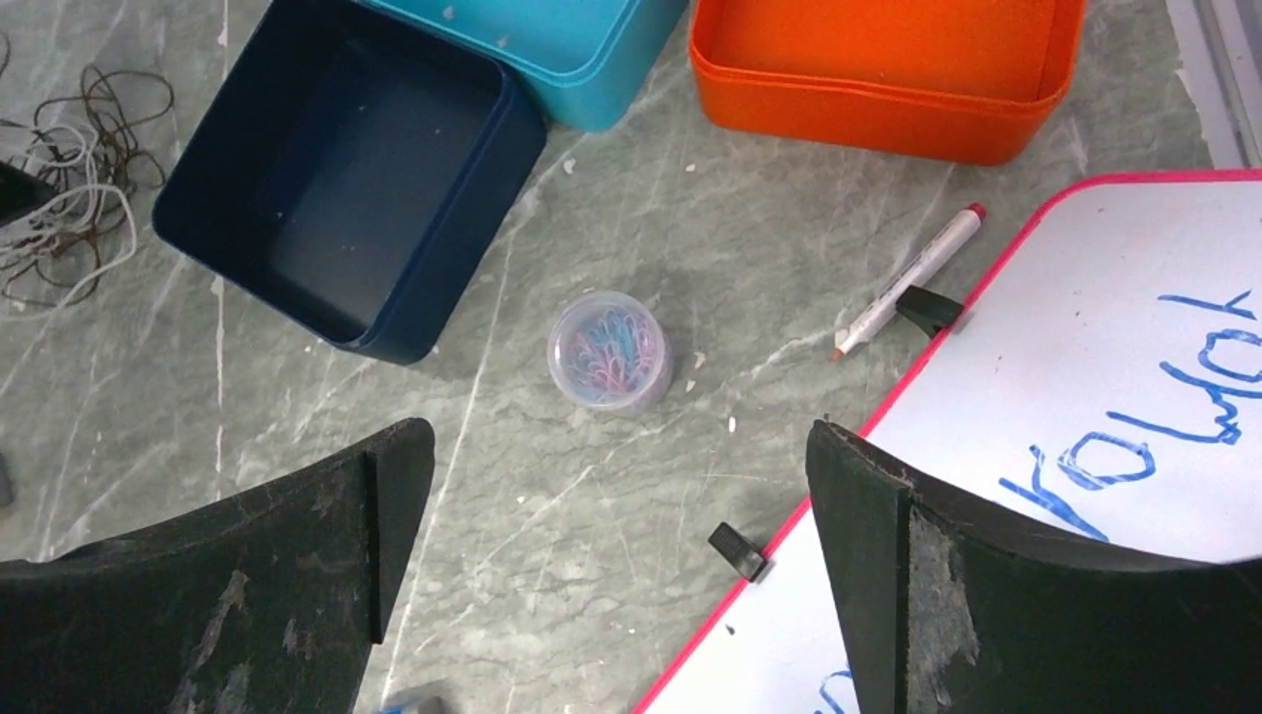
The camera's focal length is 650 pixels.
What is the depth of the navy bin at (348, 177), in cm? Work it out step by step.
Real size ≈ 19.6 cm
Edge pixels: (218, 93), (488, 244)
Apparent size = sqrt((488 - 218)^2 + (244 - 93)^2) = 309 px
Depth = focal length * real size / apparent size = 650 * 19.6 / 309 = 41.2 cm
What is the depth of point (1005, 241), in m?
0.340
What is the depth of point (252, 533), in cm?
8.2
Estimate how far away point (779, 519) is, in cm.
34.2
